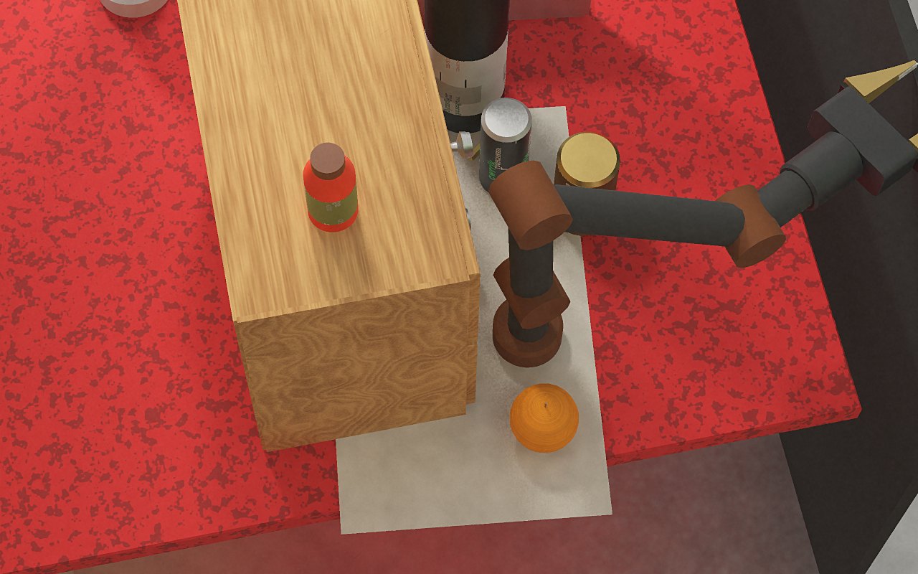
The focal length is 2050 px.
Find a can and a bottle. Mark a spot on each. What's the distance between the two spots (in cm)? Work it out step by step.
Can: at (503, 138), depth ≈ 211.9 cm
Bottle: at (330, 189), depth ≈ 178.1 cm
Offset across the image ≈ 17.2 cm
Depth offset = 211.9 - 178.1 = 33.8 cm
Straight-line distance = sqrt(offset across the image^2 + depth offset^2) = sqrt(17.2^2 + 33.8^2) = 37.9 cm
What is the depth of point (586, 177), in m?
2.113
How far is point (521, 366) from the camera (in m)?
2.151
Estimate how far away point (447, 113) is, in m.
2.240
